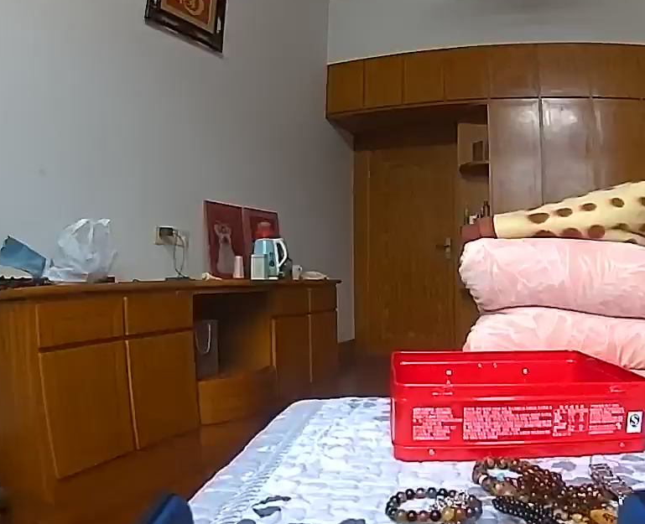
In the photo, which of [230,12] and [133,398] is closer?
[133,398]

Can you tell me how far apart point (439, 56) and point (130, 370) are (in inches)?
131.69

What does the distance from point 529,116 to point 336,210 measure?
5.721 ft

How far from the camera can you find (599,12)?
331.1 centimetres

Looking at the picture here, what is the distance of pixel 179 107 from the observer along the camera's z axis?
2.671 m

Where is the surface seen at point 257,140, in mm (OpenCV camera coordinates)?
(-444, -809, 3352)

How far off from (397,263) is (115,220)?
2.694 m

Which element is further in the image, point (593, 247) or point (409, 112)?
point (409, 112)

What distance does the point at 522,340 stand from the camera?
3.750 feet

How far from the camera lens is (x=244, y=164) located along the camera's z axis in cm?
321.1

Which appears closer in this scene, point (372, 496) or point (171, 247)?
point (372, 496)

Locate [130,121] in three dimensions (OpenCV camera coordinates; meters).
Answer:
(-0.946, -0.708, 2.347)

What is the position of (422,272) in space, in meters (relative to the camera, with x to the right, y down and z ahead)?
(0.836, 0.079, 4.298)

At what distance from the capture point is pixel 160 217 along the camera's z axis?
2530mm

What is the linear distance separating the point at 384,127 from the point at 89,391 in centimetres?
358.2

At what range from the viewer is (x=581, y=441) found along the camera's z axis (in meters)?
0.392

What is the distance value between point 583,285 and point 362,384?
2.096 metres

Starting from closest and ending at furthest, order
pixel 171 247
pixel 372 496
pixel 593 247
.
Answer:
pixel 372 496, pixel 593 247, pixel 171 247

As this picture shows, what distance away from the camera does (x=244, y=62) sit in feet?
10.484

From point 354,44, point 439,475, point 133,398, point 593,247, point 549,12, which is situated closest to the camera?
point 439,475

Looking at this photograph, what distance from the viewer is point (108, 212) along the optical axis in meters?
2.216

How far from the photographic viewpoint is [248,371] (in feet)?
7.595

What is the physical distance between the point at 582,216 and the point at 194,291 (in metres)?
1.480
